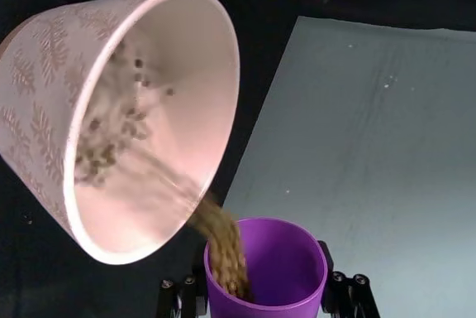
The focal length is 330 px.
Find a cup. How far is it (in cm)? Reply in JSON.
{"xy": [45, 69], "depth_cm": 11.9}
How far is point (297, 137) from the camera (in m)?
0.803
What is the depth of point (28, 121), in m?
0.121
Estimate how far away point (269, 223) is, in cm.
15.9
